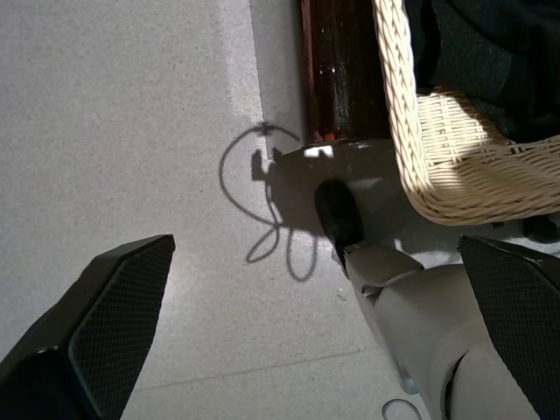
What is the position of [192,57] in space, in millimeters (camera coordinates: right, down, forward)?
(-148, -270, 583)

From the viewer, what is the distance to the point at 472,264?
0.101m

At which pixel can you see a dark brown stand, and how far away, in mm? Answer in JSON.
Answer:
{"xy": [340, 70], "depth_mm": 244}

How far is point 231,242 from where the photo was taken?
2.053 ft

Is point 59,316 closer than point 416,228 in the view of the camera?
Yes

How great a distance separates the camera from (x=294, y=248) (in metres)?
0.620

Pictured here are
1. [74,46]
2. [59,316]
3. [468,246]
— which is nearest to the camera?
[59,316]

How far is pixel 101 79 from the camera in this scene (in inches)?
23.67

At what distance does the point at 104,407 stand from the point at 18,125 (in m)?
0.743

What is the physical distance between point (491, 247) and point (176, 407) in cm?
74.9

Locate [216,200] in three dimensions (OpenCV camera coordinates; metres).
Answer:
(-0.110, -0.024, 0.616)

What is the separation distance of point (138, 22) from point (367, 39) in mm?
511

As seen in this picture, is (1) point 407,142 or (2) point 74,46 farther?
(2) point 74,46

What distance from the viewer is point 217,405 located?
676 mm

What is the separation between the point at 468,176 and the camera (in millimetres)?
265

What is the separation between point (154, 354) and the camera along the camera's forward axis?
0.669 m

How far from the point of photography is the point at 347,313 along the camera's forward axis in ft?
2.068

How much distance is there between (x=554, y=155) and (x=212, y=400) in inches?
26.73
